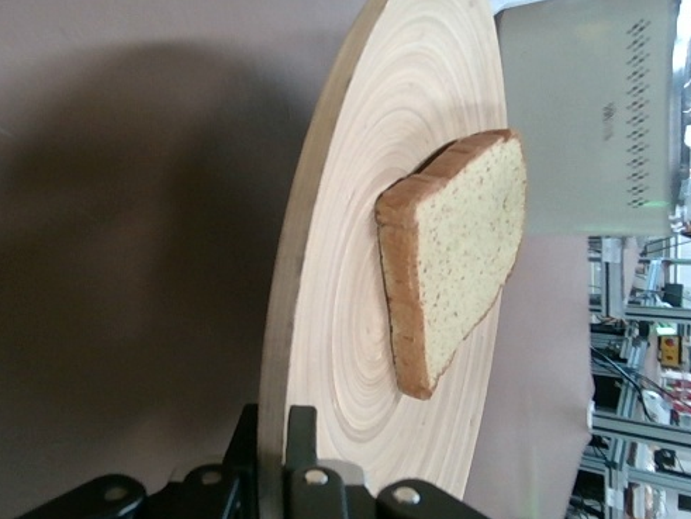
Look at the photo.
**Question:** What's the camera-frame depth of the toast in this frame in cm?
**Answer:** 26.5 cm

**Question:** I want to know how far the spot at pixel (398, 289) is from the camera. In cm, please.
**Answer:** 24.4 cm

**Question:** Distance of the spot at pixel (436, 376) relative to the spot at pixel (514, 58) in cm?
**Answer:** 37.4 cm

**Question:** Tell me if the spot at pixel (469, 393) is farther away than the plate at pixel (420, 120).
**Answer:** yes

